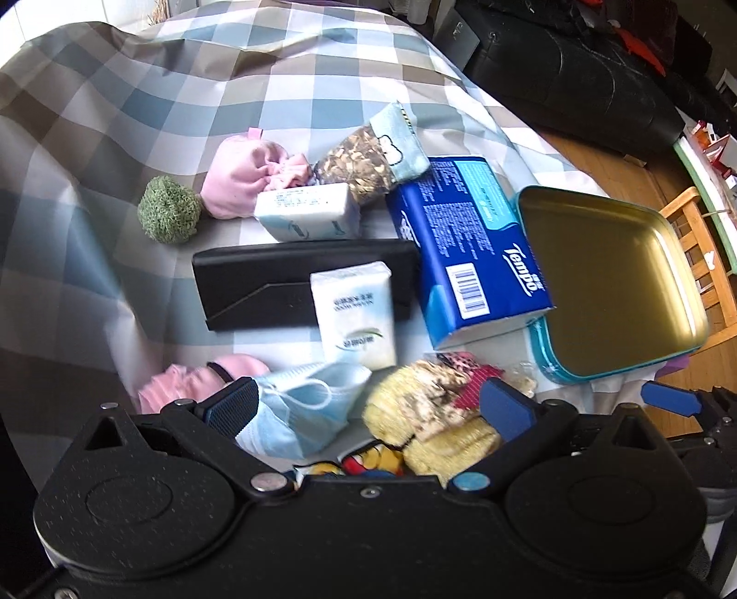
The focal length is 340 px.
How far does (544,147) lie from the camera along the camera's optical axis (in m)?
0.461

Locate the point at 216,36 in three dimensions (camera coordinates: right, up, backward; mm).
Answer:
(-260, 442, -406)

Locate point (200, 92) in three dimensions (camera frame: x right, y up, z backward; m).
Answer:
(-0.238, 0.289, -0.371)

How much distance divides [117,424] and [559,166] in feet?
1.798

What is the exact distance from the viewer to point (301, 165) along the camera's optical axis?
0.279 m

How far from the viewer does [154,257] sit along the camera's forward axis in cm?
27.7

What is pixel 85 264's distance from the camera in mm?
203

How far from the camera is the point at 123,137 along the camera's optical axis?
271mm

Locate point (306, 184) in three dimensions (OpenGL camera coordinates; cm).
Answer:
(-5.7, 10.1, -28.4)

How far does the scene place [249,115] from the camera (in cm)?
36.6

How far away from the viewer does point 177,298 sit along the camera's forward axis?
0.892 ft

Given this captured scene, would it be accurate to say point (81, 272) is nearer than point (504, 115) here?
Yes

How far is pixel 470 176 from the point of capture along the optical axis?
28.3cm

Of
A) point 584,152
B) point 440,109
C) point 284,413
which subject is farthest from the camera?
point 584,152

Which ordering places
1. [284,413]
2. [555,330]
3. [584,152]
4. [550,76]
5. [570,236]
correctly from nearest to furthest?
[284,413]
[555,330]
[570,236]
[550,76]
[584,152]

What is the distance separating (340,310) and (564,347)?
0.225 meters

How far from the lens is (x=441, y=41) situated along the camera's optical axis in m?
0.943

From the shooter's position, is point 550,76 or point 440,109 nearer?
point 440,109

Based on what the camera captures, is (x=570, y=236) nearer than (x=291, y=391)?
No

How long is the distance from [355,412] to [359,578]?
0.731 ft

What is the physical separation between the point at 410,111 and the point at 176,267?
335 mm

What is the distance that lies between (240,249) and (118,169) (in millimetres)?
191

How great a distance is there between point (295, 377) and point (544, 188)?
1.040 ft
